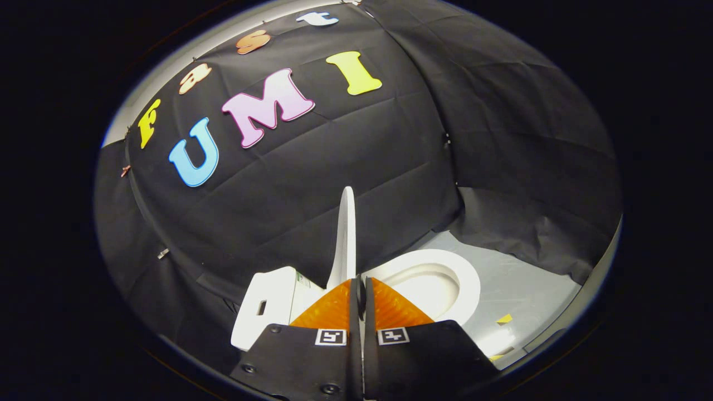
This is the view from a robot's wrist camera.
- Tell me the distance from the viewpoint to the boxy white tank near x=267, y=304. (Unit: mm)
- I'd estimate 394 millimeters.
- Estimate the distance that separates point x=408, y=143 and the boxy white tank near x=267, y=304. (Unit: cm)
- About 99.9 centimeters apart.
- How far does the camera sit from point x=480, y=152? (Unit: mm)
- 782 millimeters.
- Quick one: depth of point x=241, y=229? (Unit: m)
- I'd say 0.799 meters.
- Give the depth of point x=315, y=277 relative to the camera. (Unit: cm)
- Roughly 107.4 centimeters.
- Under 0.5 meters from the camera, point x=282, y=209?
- No
